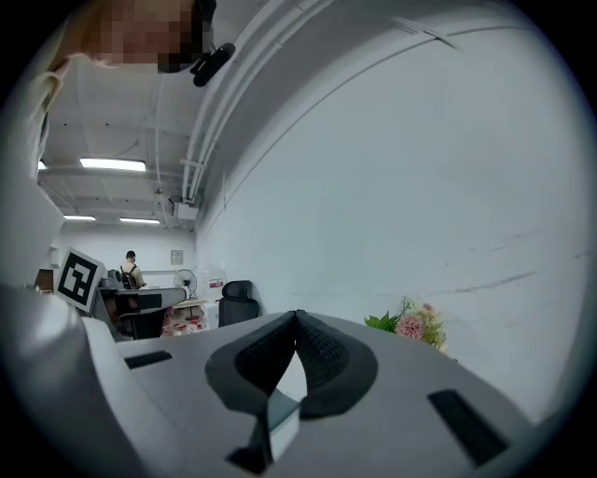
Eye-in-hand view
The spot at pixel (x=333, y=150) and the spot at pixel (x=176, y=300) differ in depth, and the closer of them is the spot at pixel (x=176, y=300).
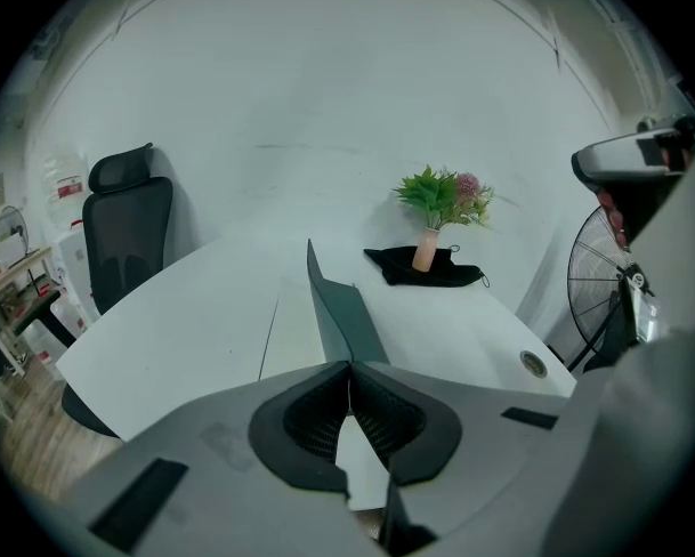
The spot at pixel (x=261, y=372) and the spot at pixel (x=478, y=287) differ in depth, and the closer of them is the spot at pixel (x=261, y=372).
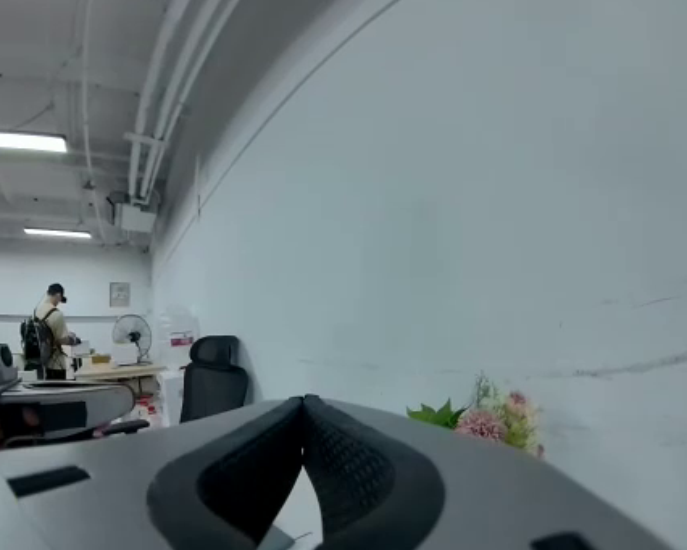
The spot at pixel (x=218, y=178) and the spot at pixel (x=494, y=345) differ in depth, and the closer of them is the spot at pixel (x=494, y=345).
